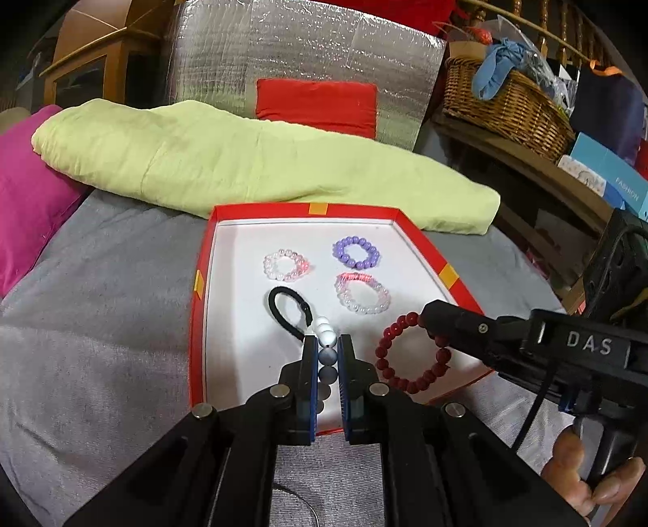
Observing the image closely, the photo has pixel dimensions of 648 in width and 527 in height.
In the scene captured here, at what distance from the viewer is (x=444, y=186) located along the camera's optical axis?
39.8 centimetres

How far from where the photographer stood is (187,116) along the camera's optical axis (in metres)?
0.39

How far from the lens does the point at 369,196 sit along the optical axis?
0.37 metres

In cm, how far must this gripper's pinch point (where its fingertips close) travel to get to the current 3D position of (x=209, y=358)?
9.8

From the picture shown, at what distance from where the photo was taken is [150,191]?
25.7 centimetres

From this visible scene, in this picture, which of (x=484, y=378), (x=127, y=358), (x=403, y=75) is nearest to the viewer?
(x=127, y=358)

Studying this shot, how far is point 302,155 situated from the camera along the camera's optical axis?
1.122 ft

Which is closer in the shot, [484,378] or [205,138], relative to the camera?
[484,378]

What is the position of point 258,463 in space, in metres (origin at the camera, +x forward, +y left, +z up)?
(0.048, 0.016, -0.046)

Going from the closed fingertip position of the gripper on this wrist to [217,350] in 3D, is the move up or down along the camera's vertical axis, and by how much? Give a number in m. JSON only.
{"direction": "down", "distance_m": 0.021}

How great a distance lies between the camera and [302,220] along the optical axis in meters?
0.32

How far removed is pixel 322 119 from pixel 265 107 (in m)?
0.20

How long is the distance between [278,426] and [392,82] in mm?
1006

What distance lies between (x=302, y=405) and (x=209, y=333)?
0.455ft

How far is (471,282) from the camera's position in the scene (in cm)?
31.8

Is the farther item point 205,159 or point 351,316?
point 205,159

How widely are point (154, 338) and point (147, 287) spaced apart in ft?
0.21

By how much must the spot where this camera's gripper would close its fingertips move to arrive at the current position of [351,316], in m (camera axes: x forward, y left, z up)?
(0.093, -0.026, 0.000)

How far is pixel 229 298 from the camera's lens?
0.21 metres

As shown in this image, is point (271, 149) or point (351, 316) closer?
point (351, 316)

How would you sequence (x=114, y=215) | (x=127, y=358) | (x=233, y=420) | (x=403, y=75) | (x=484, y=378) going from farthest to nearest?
(x=403, y=75), (x=114, y=215), (x=484, y=378), (x=127, y=358), (x=233, y=420)

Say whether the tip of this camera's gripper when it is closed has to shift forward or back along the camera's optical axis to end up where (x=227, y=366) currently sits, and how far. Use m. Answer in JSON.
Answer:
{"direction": "forward", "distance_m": 0.036}

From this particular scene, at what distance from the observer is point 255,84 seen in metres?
0.64

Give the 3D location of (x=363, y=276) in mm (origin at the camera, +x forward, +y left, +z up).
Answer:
(260, -42, 2)

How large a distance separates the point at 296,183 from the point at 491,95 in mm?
592

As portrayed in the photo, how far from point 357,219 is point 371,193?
59mm

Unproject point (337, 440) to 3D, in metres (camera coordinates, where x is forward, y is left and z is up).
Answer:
(0.144, -0.010, -0.110)
